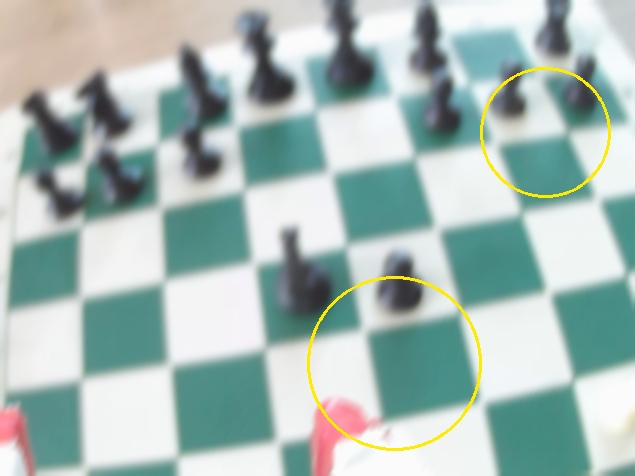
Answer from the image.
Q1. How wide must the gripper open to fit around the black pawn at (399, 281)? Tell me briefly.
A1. The width across the black pawn at (399, 281) works out to 1.5 cm.

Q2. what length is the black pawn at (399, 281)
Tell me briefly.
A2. End to end, the black pawn at (399, 281) spans about 2.1 cm.

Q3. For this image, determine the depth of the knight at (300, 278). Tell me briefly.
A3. From the viewpoint of this photo, the knight at (300, 278) is 24.2 cm away.

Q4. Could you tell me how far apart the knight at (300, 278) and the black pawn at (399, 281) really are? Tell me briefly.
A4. The distance from the knight at (300, 278) to the black pawn at (399, 281) is 3.4 cm.

